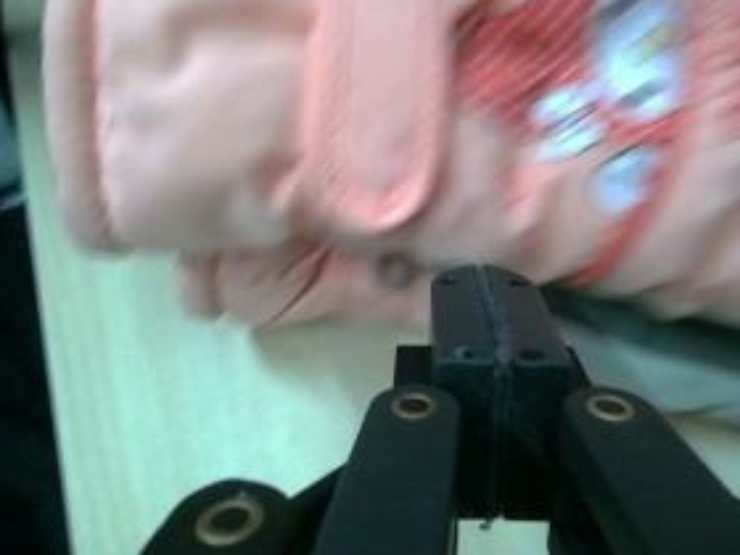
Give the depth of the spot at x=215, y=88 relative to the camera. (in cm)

Approximately 12.6 cm

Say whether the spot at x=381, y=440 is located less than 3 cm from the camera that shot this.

No

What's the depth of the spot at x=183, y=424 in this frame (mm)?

Approximately 175 mm

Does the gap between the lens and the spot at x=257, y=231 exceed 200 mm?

No

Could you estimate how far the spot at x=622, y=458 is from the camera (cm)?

Approximately 5.9 cm

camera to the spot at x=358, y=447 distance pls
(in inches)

Approximately 2.5 in

